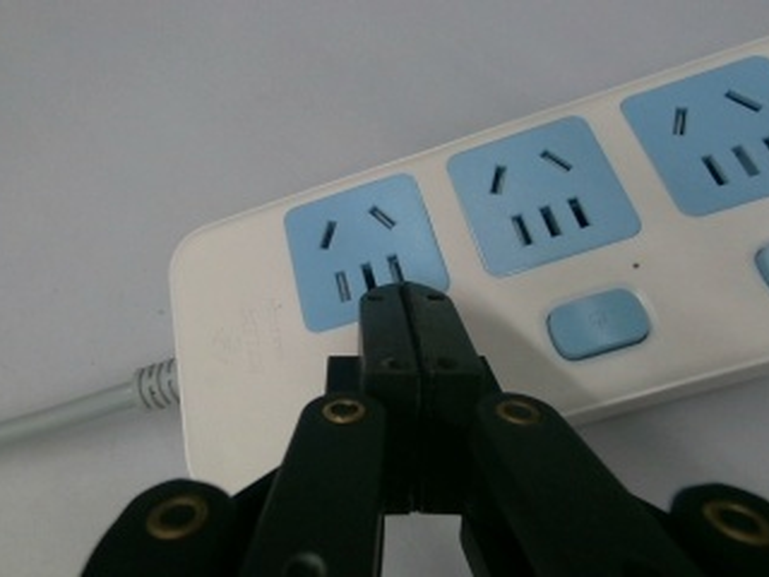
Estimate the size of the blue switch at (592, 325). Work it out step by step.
Real span ≈ 1.8 cm
Edge pixels: (552, 337), (644, 310)
Span in the image = sqrt((644 - 552)^2 + (337 - 310)^2) = 96 px
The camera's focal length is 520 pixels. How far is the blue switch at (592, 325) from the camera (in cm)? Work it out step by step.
Depth = focal length * real span / span in the image = 520 * 1.8 / 96 = 9.8 cm
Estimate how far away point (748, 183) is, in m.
0.108
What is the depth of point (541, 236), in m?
0.114
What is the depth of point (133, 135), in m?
0.199
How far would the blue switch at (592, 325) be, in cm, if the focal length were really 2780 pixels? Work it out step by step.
Depth = focal length * real span / span in the image = 2780 * 1.8 / 96 = 52.1 cm
